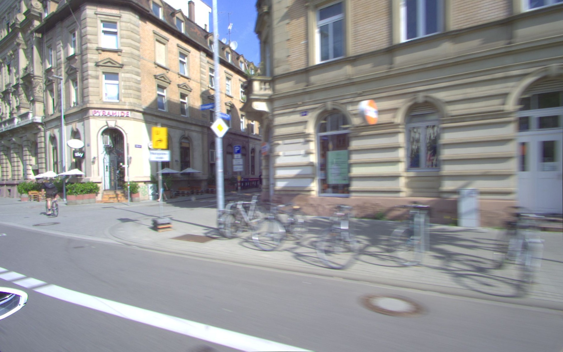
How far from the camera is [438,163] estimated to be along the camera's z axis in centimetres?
902

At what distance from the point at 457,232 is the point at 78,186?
20.7 metres

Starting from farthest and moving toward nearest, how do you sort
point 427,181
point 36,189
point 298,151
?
1. point 36,189
2. point 298,151
3. point 427,181

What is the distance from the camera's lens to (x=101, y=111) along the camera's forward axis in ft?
64.5

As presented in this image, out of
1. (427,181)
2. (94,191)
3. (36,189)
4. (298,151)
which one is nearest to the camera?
(427,181)

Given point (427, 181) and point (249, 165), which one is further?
point (249, 165)

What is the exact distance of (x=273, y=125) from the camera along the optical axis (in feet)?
38.3

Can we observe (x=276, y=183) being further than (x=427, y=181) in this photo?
Yes

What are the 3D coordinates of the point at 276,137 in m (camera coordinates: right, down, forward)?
(-0.20, -1.68, 11.44)

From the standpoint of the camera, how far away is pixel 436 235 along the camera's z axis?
22.9ft

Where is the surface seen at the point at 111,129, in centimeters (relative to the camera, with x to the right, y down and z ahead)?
(-1207, -355, 2040)

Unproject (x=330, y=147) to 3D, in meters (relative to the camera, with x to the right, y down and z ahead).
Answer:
(2.94, -1.99, 17.34)

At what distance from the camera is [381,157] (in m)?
9.34

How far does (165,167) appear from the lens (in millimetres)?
23961

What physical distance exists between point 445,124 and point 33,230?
13.0 meters

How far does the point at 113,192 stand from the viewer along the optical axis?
20296 millimetres

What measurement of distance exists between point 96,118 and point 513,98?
22368mm

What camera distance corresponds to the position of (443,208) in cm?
831

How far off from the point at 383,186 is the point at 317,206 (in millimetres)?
2416

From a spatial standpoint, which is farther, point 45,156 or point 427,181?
point 45,156

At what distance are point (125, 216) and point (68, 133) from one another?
47.2 feet

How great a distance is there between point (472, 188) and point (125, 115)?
2072 cm

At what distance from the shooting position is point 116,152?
21.5 meters
